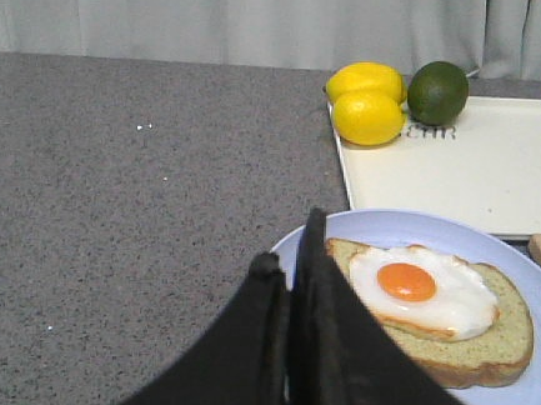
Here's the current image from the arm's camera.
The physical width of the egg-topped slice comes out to 104 mm.
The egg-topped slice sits 416 mm from the camera.
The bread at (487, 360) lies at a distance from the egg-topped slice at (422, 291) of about 58 mm.
